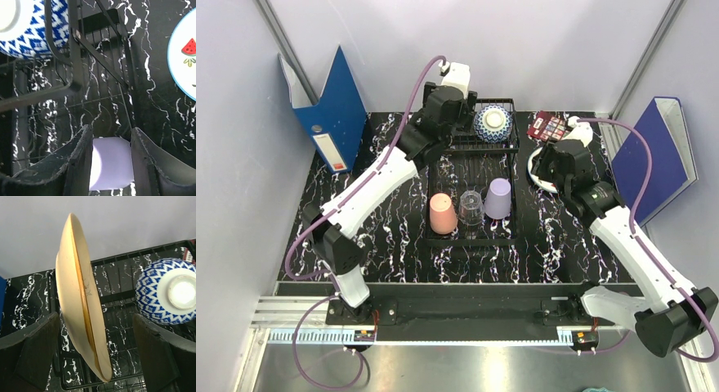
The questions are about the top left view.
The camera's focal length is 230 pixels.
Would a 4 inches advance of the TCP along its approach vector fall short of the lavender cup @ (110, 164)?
Nope

